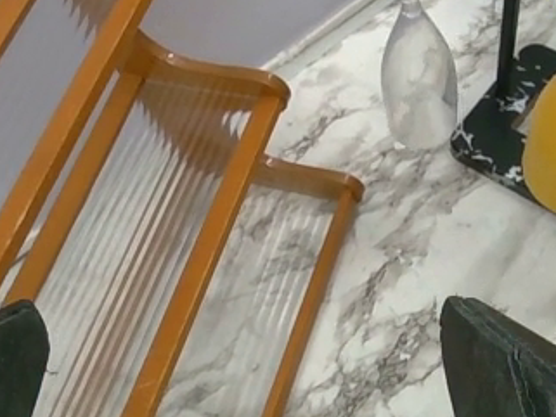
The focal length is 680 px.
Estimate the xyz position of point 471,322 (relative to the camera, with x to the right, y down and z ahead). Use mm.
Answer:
(37, 22, 129)

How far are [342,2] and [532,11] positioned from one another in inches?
7.84

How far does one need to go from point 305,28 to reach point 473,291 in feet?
1.140

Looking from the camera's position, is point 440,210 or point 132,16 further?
point 440,210

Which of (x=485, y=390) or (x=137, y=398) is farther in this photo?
(x=137, y=398)

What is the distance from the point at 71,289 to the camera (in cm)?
64.4

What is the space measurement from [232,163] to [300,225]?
0.159 meters

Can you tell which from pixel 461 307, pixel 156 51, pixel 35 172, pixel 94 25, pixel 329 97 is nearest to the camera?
pixel 461 307

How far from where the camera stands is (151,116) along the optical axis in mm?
607

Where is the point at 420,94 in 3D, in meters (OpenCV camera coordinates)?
(0.098, -0.079, 0.474)

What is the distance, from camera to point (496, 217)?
59.5 centimetres

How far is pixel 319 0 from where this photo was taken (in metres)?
0.737

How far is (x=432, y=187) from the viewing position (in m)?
0.624

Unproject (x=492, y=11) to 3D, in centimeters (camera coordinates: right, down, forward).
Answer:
(22.0, -20.2, 70.2)

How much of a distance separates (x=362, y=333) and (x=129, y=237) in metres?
0.241

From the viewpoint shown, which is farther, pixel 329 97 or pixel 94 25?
pixel 329 97

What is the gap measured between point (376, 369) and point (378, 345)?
0.021m

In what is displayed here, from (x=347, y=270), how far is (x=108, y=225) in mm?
238

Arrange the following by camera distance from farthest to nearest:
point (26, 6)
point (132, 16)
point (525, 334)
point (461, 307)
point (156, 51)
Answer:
point (156, 51) > point (26, 6) > point (132, 16) > point (461, 307) > point (525, 334)

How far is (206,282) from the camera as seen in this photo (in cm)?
46.2

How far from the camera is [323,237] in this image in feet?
2.052

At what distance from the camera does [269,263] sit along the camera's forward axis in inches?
24.66

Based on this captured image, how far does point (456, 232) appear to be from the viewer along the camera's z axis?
0.598m
